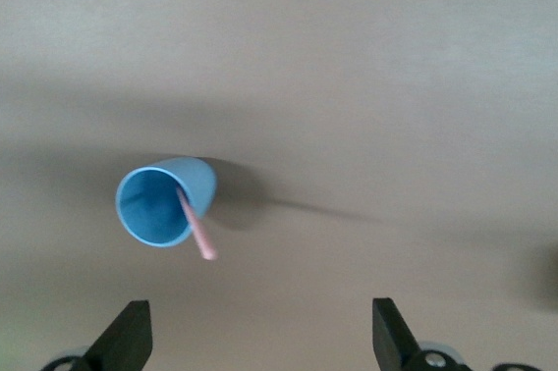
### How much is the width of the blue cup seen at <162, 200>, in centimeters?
10.6 cm

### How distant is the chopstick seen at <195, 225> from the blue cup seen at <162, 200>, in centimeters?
11.3 cm

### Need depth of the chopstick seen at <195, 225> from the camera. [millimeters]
340 mm

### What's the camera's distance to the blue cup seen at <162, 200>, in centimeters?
43.4 cm

